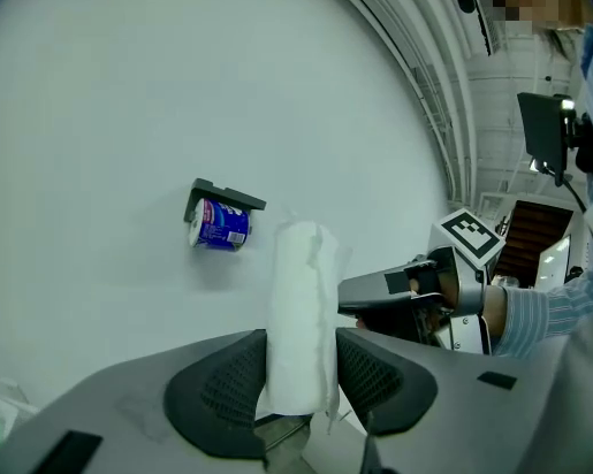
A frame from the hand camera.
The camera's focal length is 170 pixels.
**Question:** Tell me the distance from the viewpoint to the white toilet paper roll at column 303, row 321. Round it. Spell it out.
**Answer:** Nine centimetres.

**Question:** Quick one: how much further out is the spot at column 408, row 135 than the spot at column 371, row 380? Round it. Spell it out.
**Answer:** One hundred six centimetres.

**Question:** For the log: distance between the spot at column 184, row 266 and the white toilet paper roll at column 303, row 321? Round it. Spell it out.
**Answer:** Forty-two centimetres.

